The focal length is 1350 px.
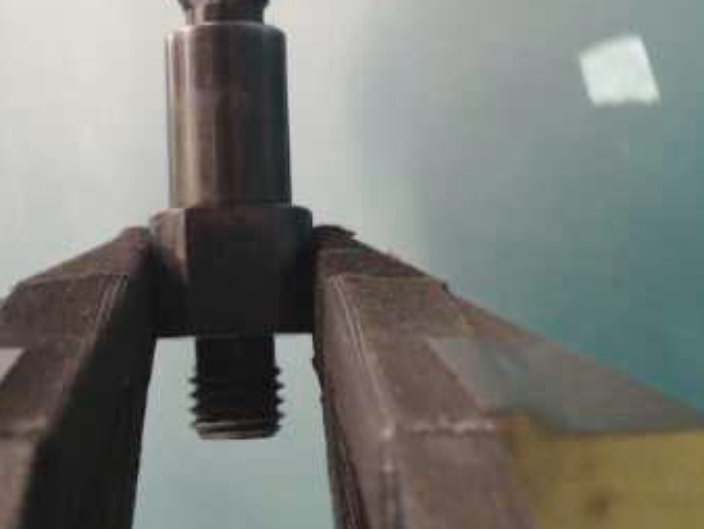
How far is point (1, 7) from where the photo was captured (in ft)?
0.82

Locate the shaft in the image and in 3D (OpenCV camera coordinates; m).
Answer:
(228, 107), at (-0.014, -0.018, 0.158)

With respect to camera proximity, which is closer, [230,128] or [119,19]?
[230,128]

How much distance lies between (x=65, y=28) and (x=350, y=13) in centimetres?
5.5

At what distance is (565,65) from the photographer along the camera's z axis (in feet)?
0.69

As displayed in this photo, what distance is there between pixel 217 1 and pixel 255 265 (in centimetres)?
3.2

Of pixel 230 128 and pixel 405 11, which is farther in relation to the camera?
pixel 405 11

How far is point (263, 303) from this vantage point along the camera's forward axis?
15.4 cm

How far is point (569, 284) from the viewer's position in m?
0.20

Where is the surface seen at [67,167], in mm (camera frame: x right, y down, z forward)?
(-50, -17, 234)

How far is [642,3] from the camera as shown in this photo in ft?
0.68

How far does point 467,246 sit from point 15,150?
0.09m

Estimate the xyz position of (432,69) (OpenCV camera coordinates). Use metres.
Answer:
(0.013, -0.031, 0.216)

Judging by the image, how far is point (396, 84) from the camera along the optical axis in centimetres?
21.7

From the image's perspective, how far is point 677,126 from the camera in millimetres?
202

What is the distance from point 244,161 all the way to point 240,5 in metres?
0.02

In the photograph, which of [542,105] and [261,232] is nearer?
[261,232]

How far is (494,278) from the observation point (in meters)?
0.21
